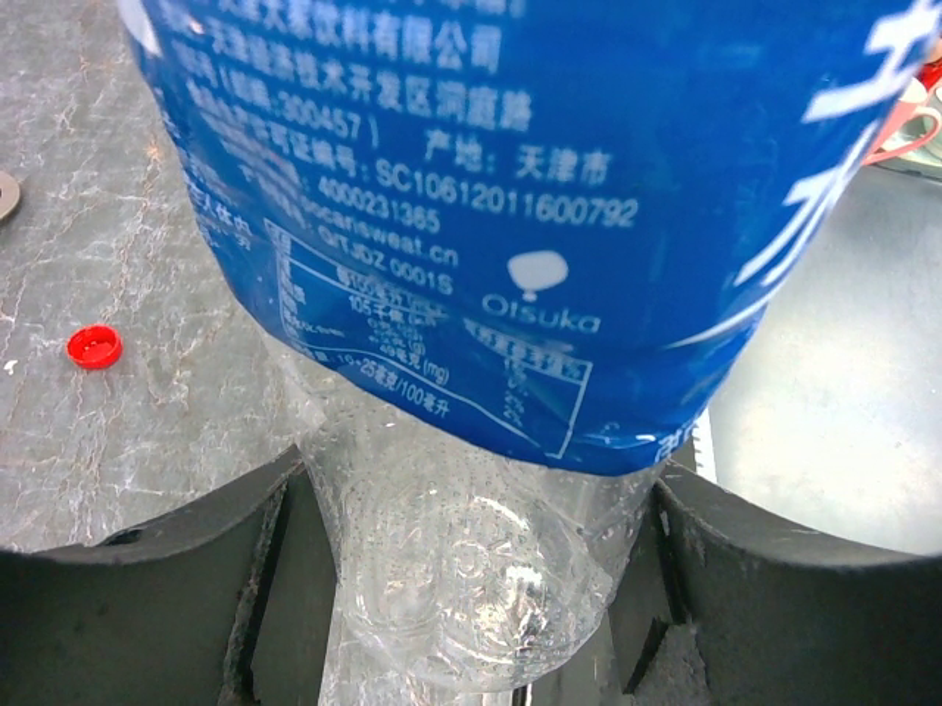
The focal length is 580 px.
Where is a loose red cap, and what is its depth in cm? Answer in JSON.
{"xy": [94, 347], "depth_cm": 38.4}
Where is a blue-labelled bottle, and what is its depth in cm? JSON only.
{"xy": [486, 221], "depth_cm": 4.6}
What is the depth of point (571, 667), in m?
0.326
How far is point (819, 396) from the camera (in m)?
0.479
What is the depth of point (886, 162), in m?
0.707
